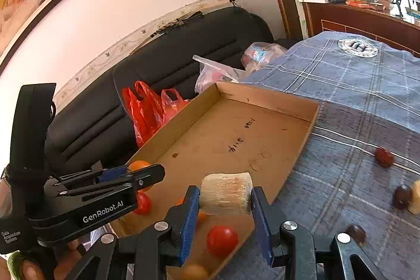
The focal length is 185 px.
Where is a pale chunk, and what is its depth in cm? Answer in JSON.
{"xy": [227, 193], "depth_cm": 11.7}
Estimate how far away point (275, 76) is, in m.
0.369
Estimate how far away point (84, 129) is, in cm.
93.9
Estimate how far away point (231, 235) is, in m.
0.164
